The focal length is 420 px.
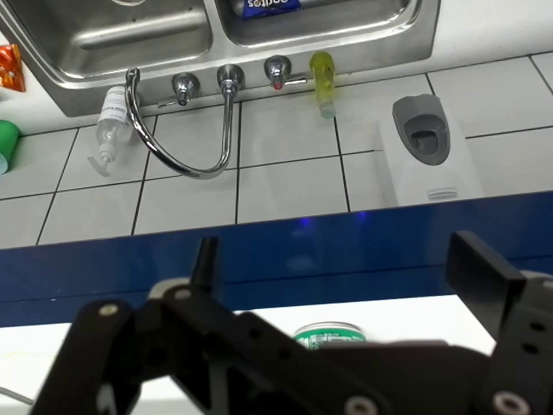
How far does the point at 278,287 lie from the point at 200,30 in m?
0.744

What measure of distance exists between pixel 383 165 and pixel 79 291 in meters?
0.554

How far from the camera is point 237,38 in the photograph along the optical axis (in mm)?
843

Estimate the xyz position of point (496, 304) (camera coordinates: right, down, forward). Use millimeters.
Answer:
(67, 29, 132)

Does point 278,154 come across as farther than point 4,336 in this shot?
Yes

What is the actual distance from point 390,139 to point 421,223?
18.11 inches

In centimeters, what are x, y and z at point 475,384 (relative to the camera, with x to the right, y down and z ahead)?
(3.6, 3.2, 7.9)

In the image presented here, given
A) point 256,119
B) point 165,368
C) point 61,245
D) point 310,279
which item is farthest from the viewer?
point 256,119

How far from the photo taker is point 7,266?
0.347 m

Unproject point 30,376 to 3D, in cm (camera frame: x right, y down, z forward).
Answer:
(-25.5, 17.5, 42.5)

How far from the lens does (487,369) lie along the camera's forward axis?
79mm

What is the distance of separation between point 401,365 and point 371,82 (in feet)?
2.867

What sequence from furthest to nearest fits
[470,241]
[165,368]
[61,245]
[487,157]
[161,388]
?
1. [487,157]
2. [161,388]
3. [61,245]
4. [470,241]
5. [165,368]

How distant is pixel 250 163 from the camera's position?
0.831 metres

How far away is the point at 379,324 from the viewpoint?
0.313 m

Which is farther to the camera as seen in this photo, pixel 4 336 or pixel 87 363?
pixel 4 336

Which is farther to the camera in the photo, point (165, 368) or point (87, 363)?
point (165, 368)

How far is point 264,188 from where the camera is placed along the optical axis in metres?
0.790

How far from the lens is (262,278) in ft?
0.998

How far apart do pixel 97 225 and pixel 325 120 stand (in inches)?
19.63

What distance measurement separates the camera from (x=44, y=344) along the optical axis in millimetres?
345

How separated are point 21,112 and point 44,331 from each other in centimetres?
81.5

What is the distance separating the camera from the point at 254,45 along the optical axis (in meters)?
0.832
